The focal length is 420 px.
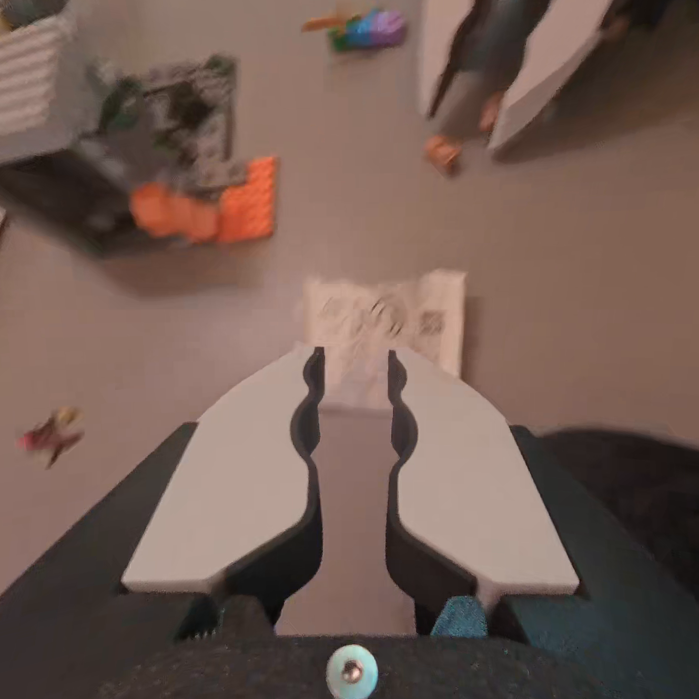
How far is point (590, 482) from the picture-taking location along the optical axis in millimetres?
157

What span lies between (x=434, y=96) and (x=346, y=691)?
0.778 ft

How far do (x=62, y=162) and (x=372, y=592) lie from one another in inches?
10.55

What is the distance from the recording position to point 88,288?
278mm

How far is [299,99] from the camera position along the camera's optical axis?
0.888 ft

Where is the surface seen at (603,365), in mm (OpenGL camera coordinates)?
(113, -9, -184)

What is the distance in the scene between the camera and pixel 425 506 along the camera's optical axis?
7.2 cm

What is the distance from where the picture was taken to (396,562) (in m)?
0.071

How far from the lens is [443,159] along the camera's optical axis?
0.223 metres

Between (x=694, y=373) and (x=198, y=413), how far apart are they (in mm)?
237

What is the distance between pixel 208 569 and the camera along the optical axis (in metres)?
0.061

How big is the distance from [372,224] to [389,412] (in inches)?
4.04

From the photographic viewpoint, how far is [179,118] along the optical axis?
10.91 inches

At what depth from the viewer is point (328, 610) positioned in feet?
0.613

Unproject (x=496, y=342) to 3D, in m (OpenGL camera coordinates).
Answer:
(0.070, 0.002, -0.200)

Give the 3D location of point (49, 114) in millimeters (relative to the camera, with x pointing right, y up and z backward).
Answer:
(-116, 89, -176)
